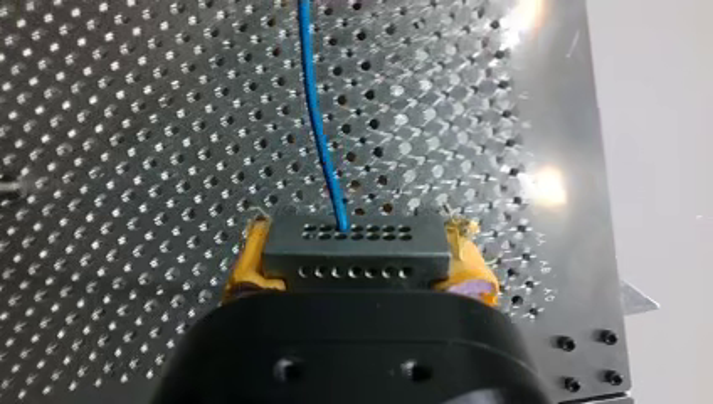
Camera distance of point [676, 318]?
388 mm
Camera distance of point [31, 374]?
396 mm
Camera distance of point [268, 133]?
367 mm
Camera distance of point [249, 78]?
363 mm
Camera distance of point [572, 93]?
360 mm
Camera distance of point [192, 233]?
377 mm
